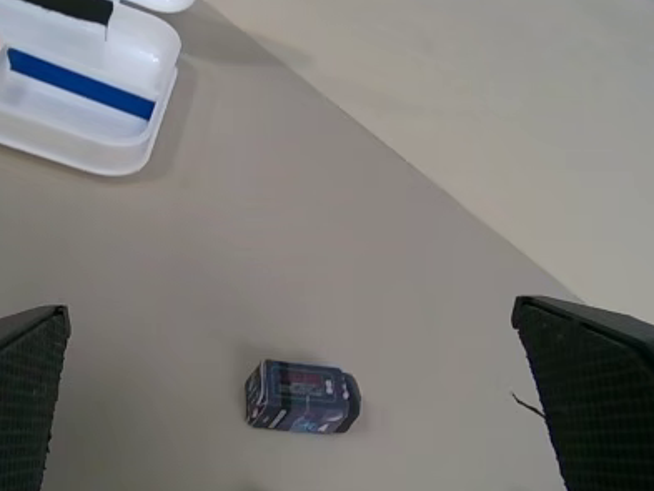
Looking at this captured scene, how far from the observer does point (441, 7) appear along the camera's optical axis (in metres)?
0.47

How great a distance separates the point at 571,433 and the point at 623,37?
1.783 feet

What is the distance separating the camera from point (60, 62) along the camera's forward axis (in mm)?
258

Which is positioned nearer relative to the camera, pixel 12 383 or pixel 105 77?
pixel 12 383

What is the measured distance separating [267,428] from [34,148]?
128 mm

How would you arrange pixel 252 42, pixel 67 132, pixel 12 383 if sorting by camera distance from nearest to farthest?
pixel 12 383
pixel 67 132
pixel 252 42

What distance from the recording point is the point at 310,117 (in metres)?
0.32

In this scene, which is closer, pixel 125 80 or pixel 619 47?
pixel 125 80

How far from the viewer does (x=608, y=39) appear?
54.4 centimetres

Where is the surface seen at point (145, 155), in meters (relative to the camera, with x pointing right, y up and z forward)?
(-0.069, 0.034, 0.242)

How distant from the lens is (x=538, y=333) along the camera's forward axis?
0.331 ft

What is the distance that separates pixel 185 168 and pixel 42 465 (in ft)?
0.61

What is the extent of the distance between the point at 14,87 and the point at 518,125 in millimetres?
280

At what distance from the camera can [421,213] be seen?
310 millimetres

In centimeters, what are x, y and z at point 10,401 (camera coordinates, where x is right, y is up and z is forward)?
(-3.8, -1.9, 7.4)

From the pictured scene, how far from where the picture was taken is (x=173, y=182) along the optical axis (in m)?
0.25

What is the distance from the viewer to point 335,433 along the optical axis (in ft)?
0.70

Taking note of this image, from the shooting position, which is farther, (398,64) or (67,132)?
(398,64)

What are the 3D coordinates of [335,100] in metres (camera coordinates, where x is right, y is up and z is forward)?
(0.003, 0.074, 0.340)

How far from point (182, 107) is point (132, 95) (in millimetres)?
24

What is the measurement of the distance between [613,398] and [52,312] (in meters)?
0.08

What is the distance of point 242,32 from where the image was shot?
344mm

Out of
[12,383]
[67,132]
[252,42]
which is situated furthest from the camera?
[252,42]
